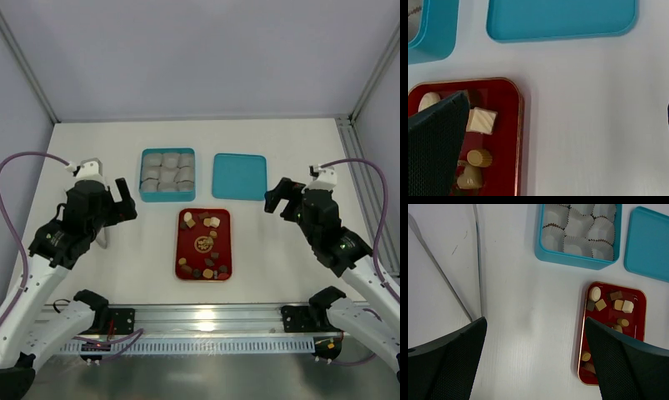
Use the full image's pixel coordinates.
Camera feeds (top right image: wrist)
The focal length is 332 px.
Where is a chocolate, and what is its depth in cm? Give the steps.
Pixel: (480, 120)
Endpoints: (479, 132), (483, 109)
Size in pixels = sqrt((483 - 479)^2 + (132 - 109)^2) = 23 px
Actual size ≈ 2.6 cm
Depth = focal length * actual size / size in pixels = 332 * 2.6 / 23 = 37.5 cm
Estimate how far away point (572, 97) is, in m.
0.35
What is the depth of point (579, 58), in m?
0.36
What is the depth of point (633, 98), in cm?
33.0
